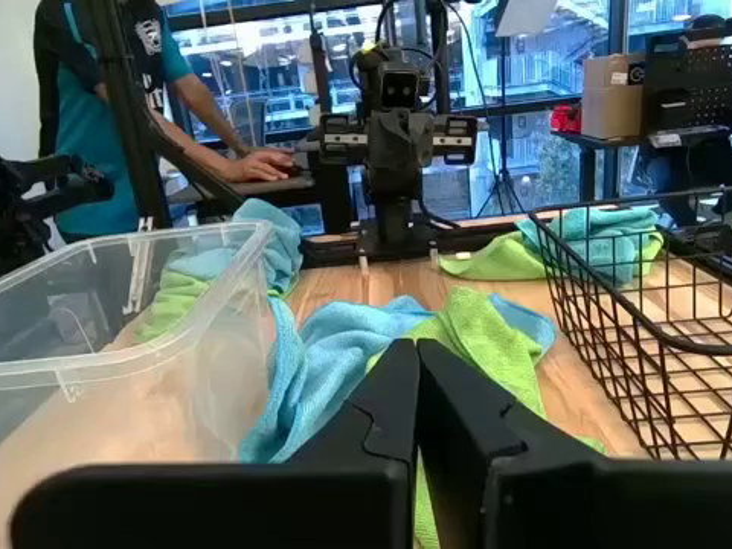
Between point <439, 374> and point <221, 44>, the one lying at greater depth is point <221, 44>.
The depth at point <441, 392> is 8 cm.
Point <682, 112> has a depth from the camera of 211 cm.
Point <395, 378> is at a depth of 8 cm.
The segment joining point <682, 112> and point <290, 60> has a length of 250 cm.
